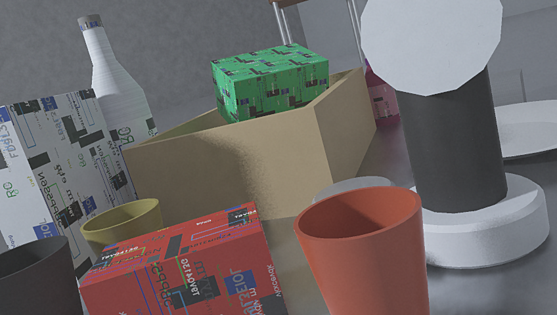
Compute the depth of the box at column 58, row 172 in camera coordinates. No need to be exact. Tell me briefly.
The depth is 48 centimeters.
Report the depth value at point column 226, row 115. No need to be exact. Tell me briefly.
Somewhere near 69 centimeters.
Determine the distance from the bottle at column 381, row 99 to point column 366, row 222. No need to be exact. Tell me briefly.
roughly 58 centimeters
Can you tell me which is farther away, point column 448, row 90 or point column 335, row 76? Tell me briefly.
That would be point column 335, row 76.
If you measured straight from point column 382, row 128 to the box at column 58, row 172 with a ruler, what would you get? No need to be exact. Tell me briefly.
Somewhere around 56 centimeters.
